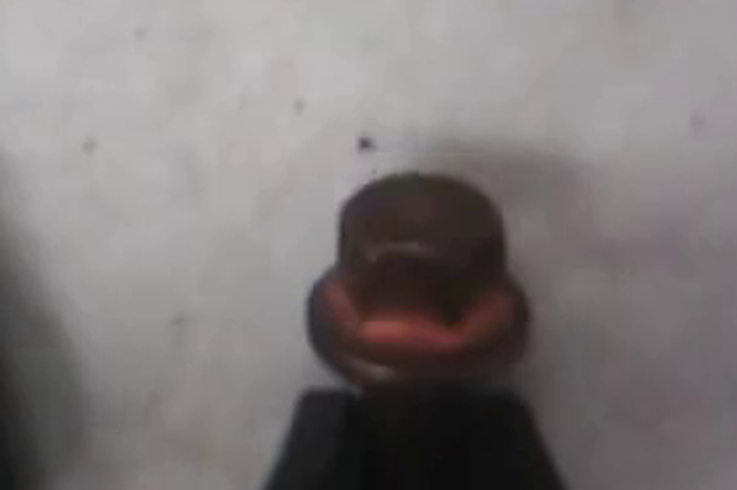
From this vantage point, how far off is the copper-coloured bolt in cm? Answer in JSON.
=> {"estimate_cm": 10.1}
how wide would u say the copper-coloured bolt is
I need it in cm. Answer in JSON.
=> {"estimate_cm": 1.5}
